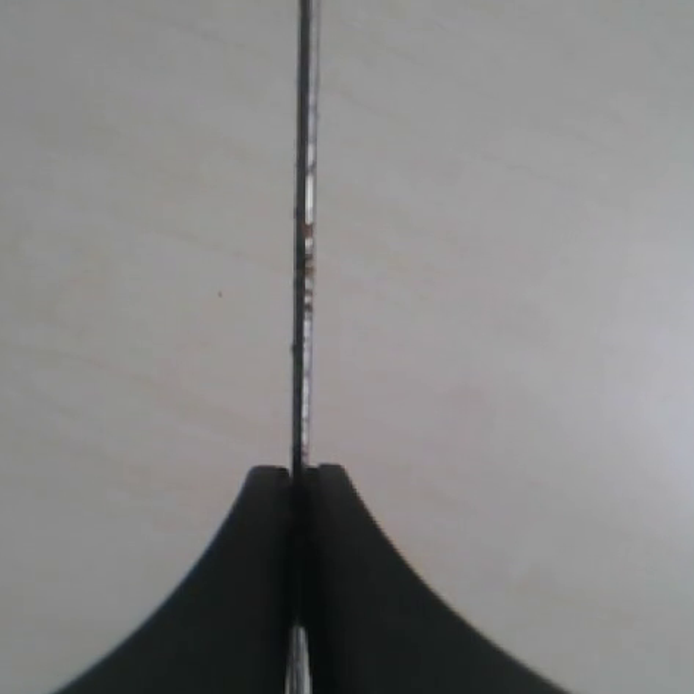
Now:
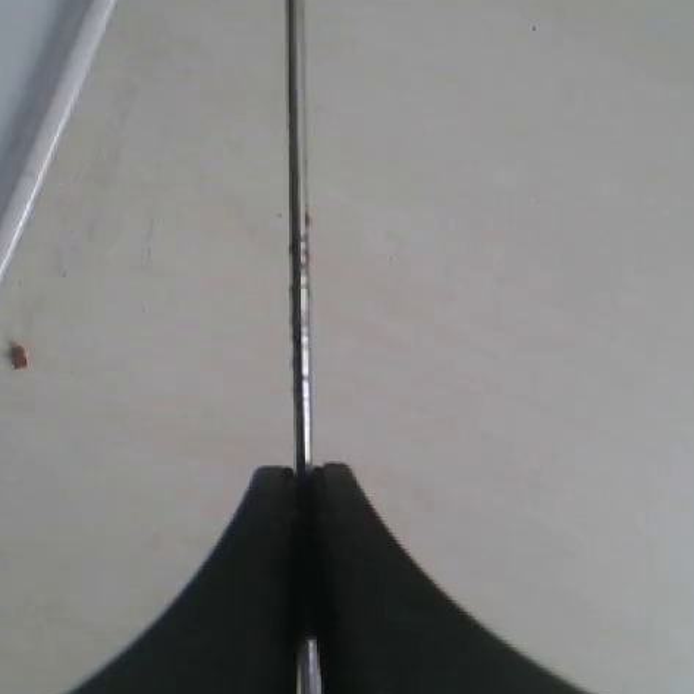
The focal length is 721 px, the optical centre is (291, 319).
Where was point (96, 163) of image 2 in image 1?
out of view
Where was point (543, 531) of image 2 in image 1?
[457, 229]
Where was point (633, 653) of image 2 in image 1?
[539, 347]
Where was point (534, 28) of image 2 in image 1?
out of view
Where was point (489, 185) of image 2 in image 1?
out of view
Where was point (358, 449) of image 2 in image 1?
[252, 144]
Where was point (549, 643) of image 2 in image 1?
[455, 341]
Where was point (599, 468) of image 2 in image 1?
[523, 157]
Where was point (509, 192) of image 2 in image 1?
out of view
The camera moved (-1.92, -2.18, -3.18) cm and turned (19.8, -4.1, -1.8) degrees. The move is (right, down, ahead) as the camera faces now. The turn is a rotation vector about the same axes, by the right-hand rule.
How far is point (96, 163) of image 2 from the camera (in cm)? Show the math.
Same point in image 1: out of view, so can't triangulate
Estimated depth: about 25.2 cm
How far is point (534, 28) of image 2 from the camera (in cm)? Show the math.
Same point in image 1: out of view, so can't triangulate
Estimated depth: about 25.5 cm
